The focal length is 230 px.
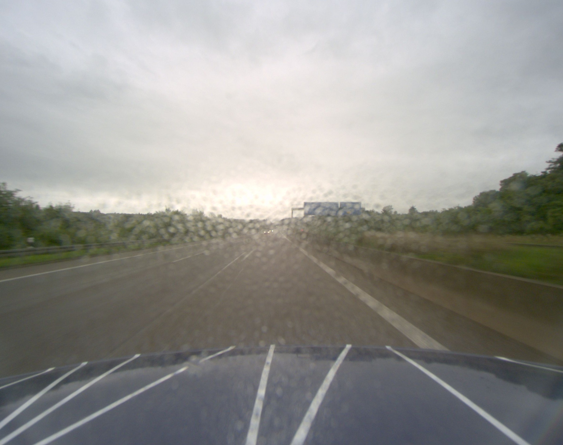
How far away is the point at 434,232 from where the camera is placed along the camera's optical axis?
41.3 meters

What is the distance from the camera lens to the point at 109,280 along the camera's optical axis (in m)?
7.81

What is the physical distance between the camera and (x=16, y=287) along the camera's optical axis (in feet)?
22.7

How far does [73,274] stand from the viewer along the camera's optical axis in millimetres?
8850

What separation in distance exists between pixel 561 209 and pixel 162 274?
38612 millimetres

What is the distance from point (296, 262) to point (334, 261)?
1861mm

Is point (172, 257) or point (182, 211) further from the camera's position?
point (182, 211)

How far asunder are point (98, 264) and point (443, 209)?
172 feet

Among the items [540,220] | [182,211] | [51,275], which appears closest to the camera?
[51,275]

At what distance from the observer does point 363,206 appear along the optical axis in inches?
2453

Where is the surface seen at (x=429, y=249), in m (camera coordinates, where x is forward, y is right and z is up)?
(5.27, 3.38, -0.62)

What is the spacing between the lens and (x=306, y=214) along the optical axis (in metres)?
60.6

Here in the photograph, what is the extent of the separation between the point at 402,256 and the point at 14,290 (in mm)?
11720

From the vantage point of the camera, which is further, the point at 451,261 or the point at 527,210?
the point at 527,210

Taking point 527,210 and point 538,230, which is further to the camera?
point 527,210

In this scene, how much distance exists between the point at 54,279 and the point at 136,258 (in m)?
6.51

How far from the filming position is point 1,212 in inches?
606

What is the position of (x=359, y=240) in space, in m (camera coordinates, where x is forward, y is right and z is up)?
(10.47, 3.55, -0.85)

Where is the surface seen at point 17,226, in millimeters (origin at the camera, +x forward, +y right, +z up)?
(15066, -18493, -299)

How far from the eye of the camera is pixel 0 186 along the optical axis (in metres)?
16.0

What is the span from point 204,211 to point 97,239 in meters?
39.9

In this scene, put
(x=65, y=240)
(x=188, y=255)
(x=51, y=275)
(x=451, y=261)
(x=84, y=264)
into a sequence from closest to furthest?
1. (x=451, y=261)
2. (x=51, y=275)
3. (x=84, y=264)
4. (x=188, y=255)
5. (x=65, y=240)

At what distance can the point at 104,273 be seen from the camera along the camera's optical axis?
908 centimetres
